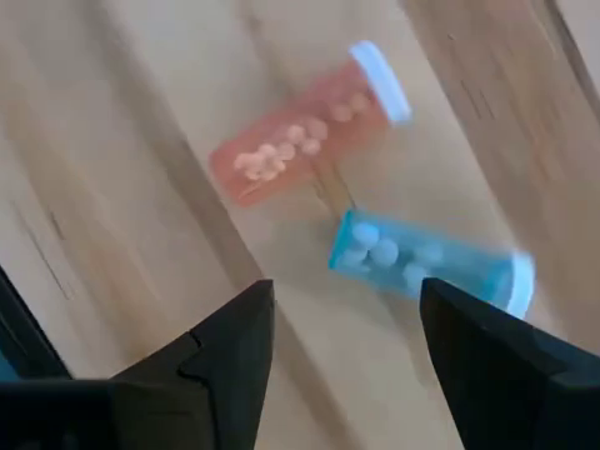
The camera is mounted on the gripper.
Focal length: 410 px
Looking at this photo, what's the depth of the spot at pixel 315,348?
159 mm.
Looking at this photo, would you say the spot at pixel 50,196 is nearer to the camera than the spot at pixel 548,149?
No.
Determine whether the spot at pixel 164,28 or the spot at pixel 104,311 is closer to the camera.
The spot at pixel 164,28.
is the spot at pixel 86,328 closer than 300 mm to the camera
Yes.
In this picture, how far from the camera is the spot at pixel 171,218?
156 mm.
